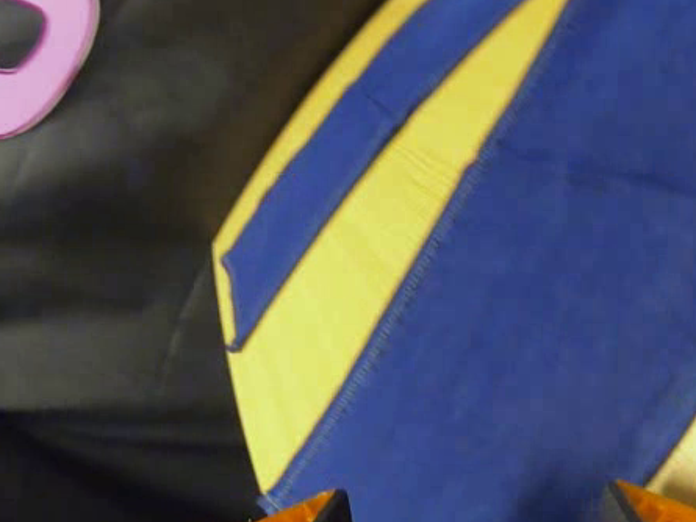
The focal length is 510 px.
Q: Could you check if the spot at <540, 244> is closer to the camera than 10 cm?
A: No
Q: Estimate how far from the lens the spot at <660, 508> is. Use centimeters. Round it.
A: 10 cm
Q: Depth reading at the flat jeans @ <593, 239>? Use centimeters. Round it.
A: 22 cm
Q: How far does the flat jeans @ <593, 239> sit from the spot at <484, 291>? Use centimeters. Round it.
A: 7 cm
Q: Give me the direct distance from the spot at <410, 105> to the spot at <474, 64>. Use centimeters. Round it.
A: 8 cm
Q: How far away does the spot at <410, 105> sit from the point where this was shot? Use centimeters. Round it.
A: 46 cm
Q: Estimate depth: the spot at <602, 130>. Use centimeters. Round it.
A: 25 cm
